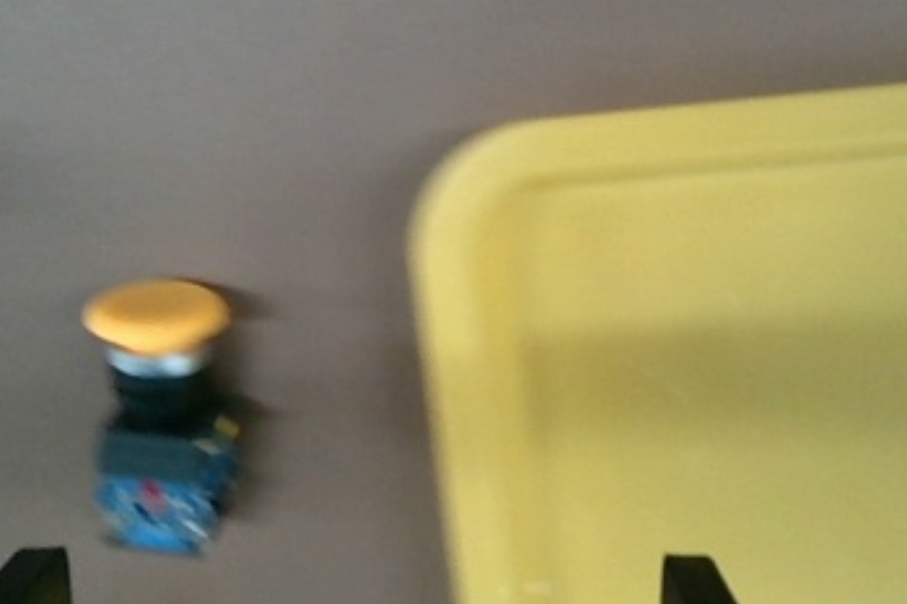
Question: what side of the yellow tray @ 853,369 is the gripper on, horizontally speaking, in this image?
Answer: Left

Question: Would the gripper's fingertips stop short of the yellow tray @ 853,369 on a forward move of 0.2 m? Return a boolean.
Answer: False

